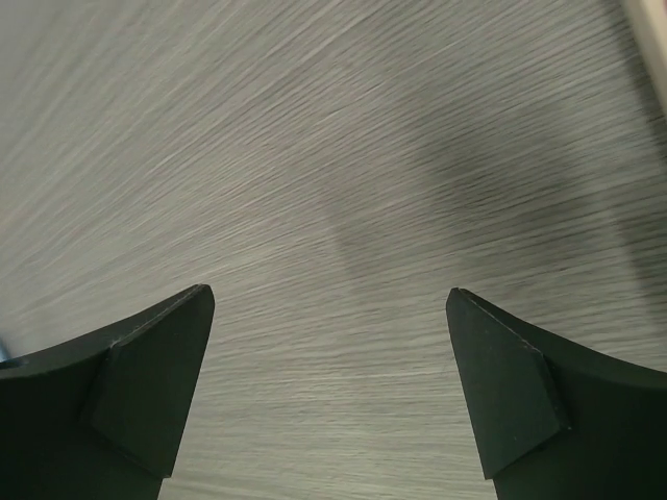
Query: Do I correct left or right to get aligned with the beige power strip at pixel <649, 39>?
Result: I'm going with right.
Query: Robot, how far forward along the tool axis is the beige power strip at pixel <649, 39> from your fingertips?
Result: Close to 4.8 cm.
